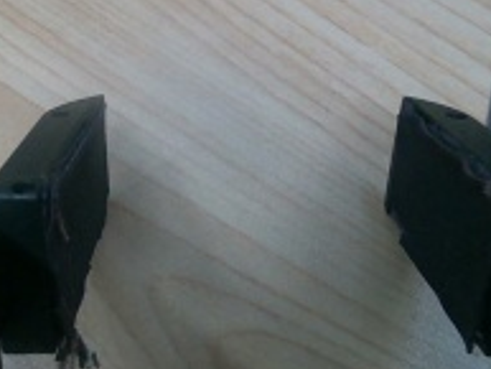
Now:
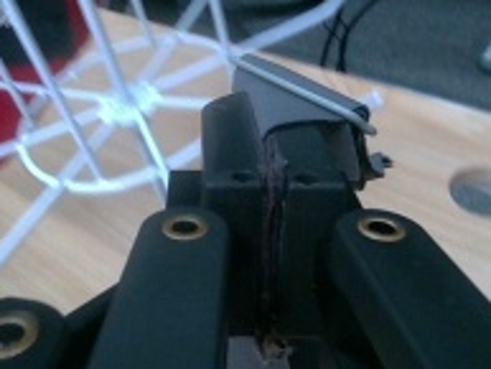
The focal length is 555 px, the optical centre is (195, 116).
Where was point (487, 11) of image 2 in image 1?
out of view
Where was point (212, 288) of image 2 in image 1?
on the gripper
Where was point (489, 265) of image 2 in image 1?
out of view
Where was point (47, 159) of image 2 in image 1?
out of view
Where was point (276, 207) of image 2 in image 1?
on the gripper
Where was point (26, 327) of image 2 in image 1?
on the gripper
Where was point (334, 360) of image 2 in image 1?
on the gripper
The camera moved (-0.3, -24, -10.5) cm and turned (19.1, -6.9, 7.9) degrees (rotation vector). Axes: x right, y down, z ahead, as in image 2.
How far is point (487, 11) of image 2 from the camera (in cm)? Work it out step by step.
In image 1: out of view, so can't triangulate
Depth ≈ 156.9 cm
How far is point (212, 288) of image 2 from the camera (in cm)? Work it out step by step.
In image 1: it moves with the camera, so can't triangulate
Depth ≈ 6.2 cm
